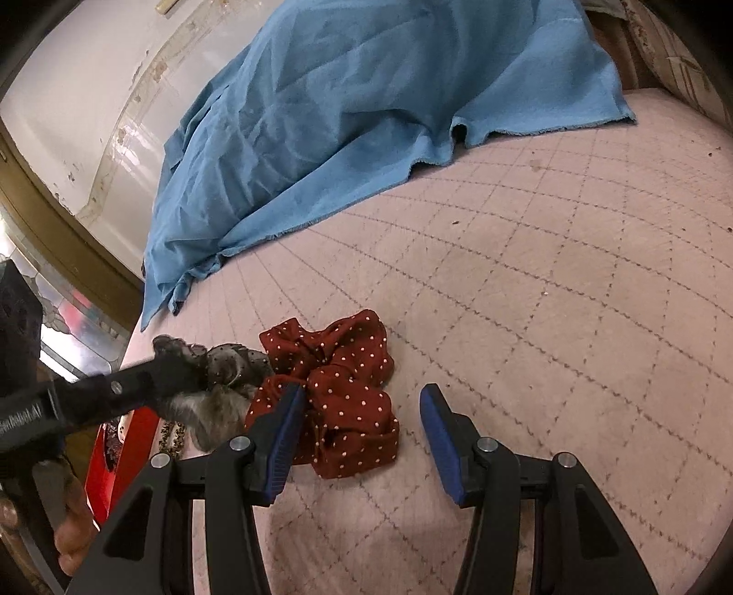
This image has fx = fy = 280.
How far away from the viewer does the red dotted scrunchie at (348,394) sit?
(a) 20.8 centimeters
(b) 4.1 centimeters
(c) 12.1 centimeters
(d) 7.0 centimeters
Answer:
(c)
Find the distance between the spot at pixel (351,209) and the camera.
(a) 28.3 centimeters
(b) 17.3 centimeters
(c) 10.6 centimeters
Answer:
(a)
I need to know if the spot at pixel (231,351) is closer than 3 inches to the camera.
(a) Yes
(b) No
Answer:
(b)
